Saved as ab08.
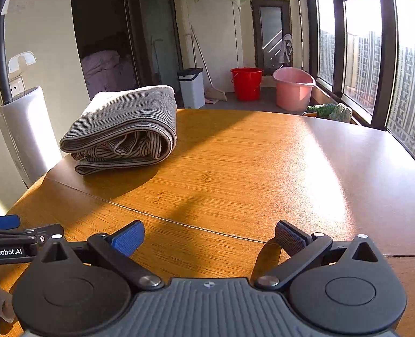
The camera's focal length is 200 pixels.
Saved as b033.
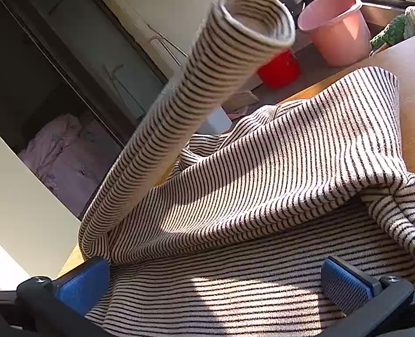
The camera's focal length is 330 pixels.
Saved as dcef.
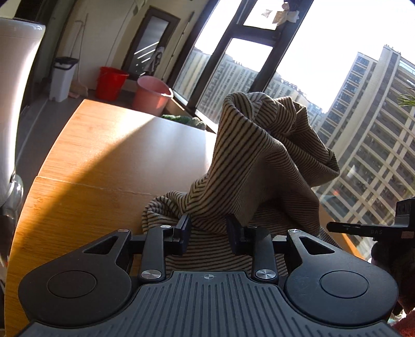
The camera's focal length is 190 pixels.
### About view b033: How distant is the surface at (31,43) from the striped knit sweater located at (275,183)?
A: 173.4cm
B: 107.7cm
A

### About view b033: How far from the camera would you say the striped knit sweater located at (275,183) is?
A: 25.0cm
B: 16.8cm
B

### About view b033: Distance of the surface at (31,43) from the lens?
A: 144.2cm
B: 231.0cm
A

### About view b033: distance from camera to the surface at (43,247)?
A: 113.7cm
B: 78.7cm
B

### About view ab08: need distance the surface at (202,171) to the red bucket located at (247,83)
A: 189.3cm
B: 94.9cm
A

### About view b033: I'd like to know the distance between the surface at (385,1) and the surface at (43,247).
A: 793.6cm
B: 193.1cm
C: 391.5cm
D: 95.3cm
B

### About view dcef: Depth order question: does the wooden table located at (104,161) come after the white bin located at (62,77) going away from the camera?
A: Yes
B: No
B

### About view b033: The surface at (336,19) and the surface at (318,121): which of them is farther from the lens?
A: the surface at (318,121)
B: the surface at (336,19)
B

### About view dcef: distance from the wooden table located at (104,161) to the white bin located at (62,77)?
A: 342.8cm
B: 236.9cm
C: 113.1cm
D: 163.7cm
D

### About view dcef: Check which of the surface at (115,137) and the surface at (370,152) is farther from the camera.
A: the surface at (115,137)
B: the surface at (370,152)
B

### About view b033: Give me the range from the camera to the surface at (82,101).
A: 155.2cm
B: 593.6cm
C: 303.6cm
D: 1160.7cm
A

